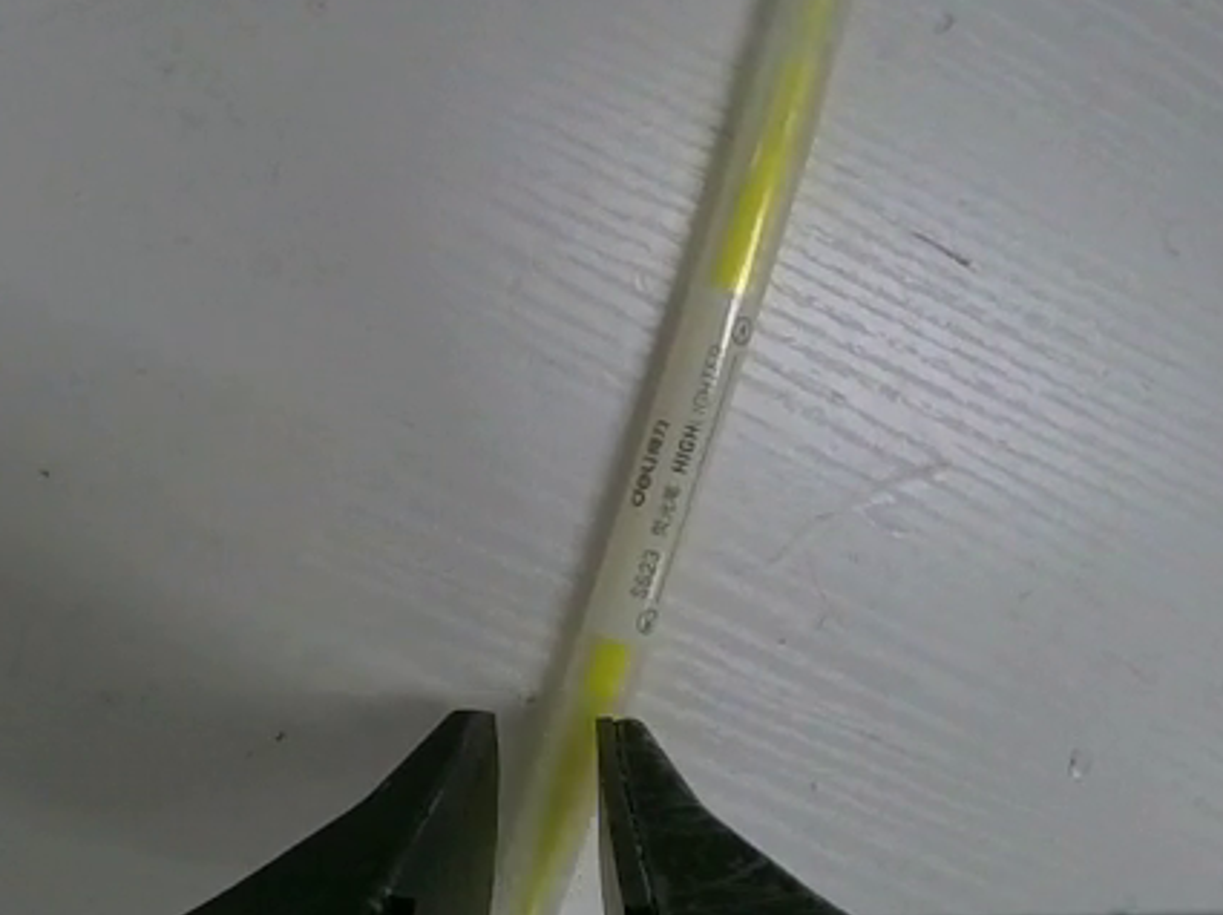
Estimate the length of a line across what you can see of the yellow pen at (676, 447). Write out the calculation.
Real span ~ 1.0 cm
Endpoints: (638, 435), (707, 457)
Apparent span = sqrt((707 - 638)**2 + (457 - 435)**2) = 72 px
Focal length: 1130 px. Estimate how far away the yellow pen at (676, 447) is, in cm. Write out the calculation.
Distance from the camera = focal length * real span / apparent span = 1130 * 1.0 / 72 = 15.7 cm
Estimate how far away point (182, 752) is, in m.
0.15
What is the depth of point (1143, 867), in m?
0.18
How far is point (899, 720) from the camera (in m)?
0.17
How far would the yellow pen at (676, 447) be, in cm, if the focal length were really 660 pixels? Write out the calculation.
Distance from the camera = focal length * real span / apparent span = 660 * 1.0 / 72 = 9.2 cm
